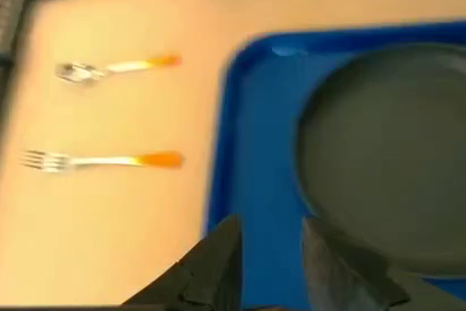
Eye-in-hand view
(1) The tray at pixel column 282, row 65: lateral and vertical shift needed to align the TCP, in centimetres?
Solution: 4.5 centimeters to the right, 1.6 centimeters up
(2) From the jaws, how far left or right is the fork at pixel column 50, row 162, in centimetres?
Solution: 25.8 centimeters to the left
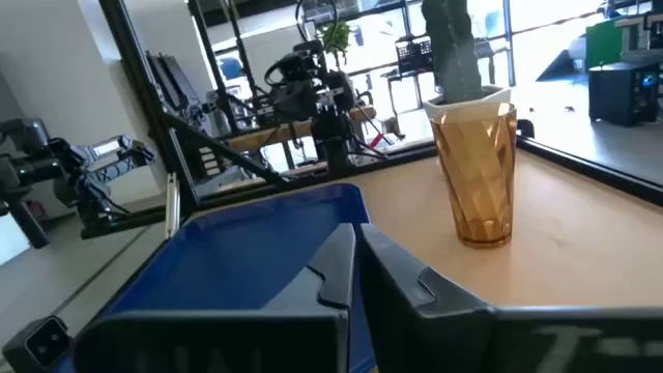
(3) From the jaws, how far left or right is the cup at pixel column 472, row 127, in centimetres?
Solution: 14.8 centimeters to the right
